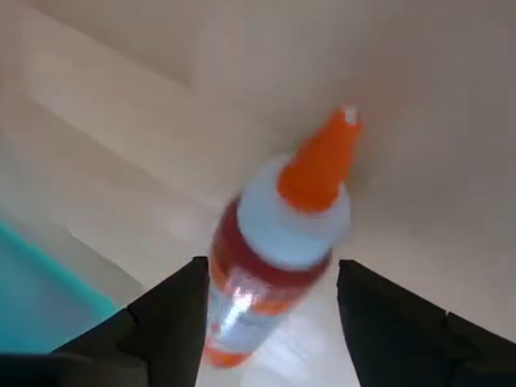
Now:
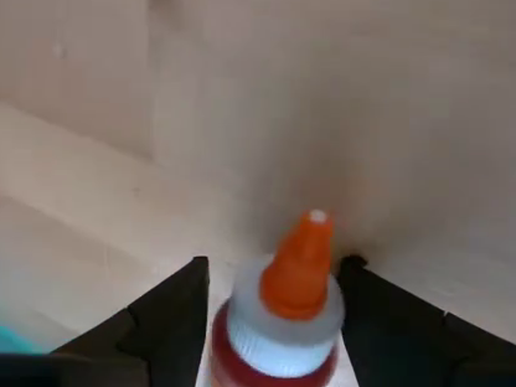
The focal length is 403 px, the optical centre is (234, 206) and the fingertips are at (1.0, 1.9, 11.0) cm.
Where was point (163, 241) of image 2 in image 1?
[188, 168]
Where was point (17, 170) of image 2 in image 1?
[59, 86]
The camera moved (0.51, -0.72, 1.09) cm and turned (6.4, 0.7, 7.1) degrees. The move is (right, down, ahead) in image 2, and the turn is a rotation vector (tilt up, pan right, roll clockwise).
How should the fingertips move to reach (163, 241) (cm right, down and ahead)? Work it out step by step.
Match in image 1: (188, 168)
Lens distortion: small
With the camera's turn undone = (188, 168) rotated by (-6.4, -0.7, -7.1) degrees = (182, 219)
Disparity in y = 219 - 241 = -22 px
Pixels from centre = 219 - 206 = 13 px
Depth = (focal length * move down - pixels from centre * move ahead) / disparity = (403 * (-0.72) - 13 * 1.09) / (-22) = (-290.16 - 14.17) / (-22) = -304.33 / (-22) = 13.8 cm
Right of the camera = (x - centre x) * depth / focal length = (163 - 234) * 13.8 / 403 = -2.4 cm
Down from the camera = (y - centre y) * depth / focal length = (241 - 206) * 13.8 / 403 = 1.2 cm
From the fingertips = (right, down, depth) - fingertips = (-2.4, 1.2, 13.8) - (1.0, 1.9, 11.0) = (-3.4, -0.7, 2.8) cm
If I closed now, would that point be between the fingertips? no
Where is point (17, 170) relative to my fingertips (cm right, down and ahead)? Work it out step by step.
Match in image 1: (59, 86)
Lens distortion: small
With the camera's turn undone = (59, 86) rotated by (-6.4, -0.7, -7.1) degrees = (47, 155)
Disparity in x = 47 - 17 = 30 px
Pixels from centre = 47 - 234 = -187 px
Depth = (focal length * move right - pixels from centre * move ahead) / disparity = (403 * 0.51 - (-187) * 1.09) / 30 = (205.53 - (-203.83)) / 30 = 409.36 / 30 = 13.6 cm
Right of the camera = (x - centre x) * depth / focal length = (17 - 234) * 13.6 / 403 = -7.3 cm
Down from the camera = (y - centre y) * depth / focal length = (170 - 206) * 13.6 / 403 = -1.2 cm
From the fingertips = (right, down, depth) - fingertips = (-7.3, -1.2, 13.6) - (1.0, 1.9, 11.0) = (-8.3, -3.1, 2.6) cm
If I closed now, would that point be between the fingertips? no
